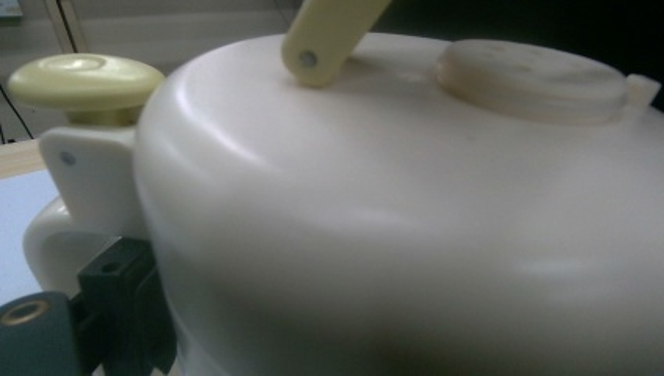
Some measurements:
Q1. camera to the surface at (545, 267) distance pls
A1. 4.4 cm

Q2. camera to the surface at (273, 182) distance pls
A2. 5.0 cm

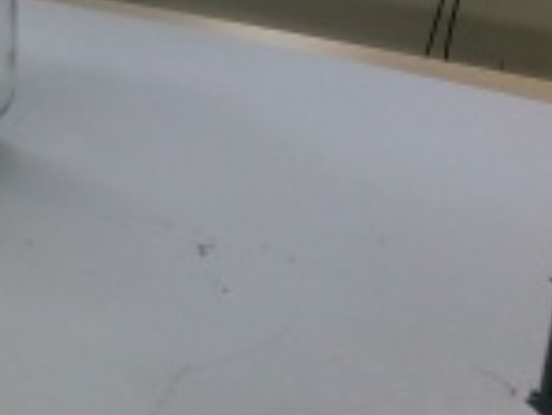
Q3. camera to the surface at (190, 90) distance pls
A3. 40.6 cm

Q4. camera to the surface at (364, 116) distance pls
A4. 39.3 cm

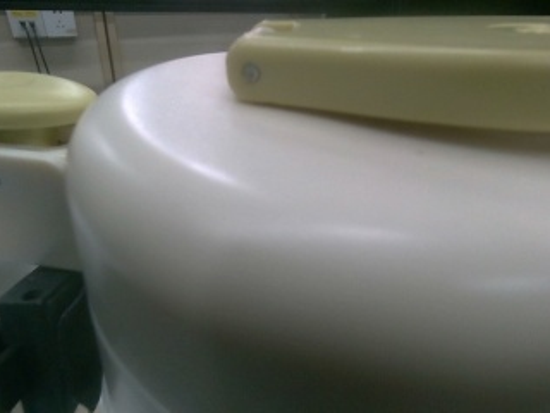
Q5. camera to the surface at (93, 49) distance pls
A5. 120.8 cm

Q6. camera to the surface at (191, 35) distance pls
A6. 135.9 cm

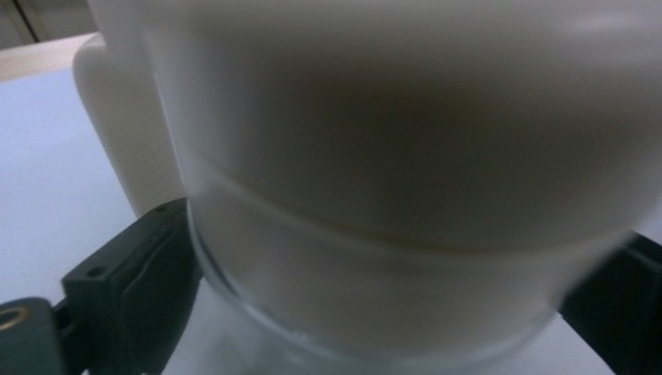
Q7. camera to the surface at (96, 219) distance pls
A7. 14.3 cm

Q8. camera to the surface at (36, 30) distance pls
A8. 104.4 cm

